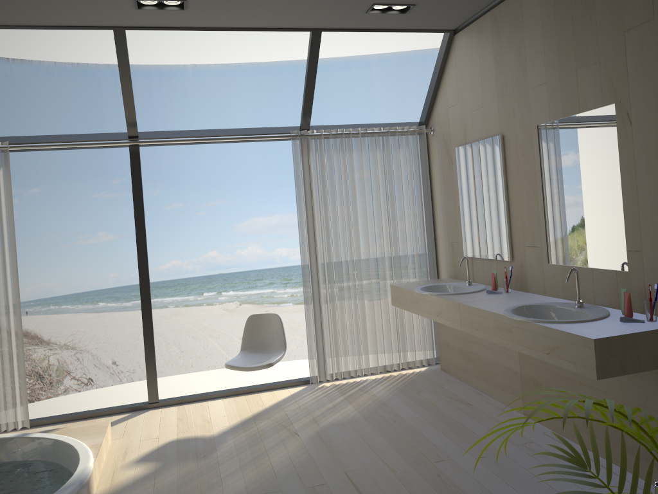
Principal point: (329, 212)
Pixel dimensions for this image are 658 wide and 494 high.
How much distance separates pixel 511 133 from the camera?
3.82 m

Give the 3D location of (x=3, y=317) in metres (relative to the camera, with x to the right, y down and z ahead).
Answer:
(-2.34, 0.75, 4.09)

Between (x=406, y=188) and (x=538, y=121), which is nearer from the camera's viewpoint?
(x=538, y=121)

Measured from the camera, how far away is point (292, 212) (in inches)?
588

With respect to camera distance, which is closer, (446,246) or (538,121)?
(538,121)

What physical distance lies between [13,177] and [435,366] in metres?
11.5

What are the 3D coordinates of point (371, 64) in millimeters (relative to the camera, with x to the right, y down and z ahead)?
(1126, -3899, 14983)

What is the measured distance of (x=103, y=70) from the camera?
13981 millimetres

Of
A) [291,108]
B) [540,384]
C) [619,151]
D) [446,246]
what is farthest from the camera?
[291,108]

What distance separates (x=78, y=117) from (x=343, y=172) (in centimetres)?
1101

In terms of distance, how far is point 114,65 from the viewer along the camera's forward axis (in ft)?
46.2

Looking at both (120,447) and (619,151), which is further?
(120,447)

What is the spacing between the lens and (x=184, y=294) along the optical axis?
1444 centimetres

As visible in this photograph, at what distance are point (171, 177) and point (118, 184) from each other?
4.21ft

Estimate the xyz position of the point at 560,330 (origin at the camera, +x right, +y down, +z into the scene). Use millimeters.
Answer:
(1072, 544, 2639)

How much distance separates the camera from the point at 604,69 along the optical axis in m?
2.97

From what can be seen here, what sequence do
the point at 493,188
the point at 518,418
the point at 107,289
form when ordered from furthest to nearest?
1. the point at 107,289
2. the point at 493,188
3. the point at 518,418

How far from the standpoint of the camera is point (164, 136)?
4.50 metres

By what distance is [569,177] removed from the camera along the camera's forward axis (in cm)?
330

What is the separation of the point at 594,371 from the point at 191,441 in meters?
2.51

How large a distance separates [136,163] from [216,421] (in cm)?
204

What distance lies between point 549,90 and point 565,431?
2.00 m

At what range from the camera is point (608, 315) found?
2.84m
